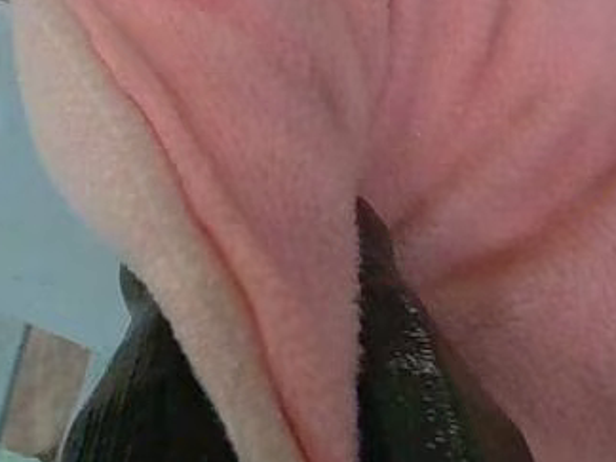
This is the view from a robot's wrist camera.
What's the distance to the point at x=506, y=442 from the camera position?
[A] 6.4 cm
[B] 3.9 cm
A
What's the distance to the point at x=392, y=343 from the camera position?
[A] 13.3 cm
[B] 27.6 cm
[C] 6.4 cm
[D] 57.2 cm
C
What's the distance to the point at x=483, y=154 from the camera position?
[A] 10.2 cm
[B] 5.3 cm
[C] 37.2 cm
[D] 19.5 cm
A
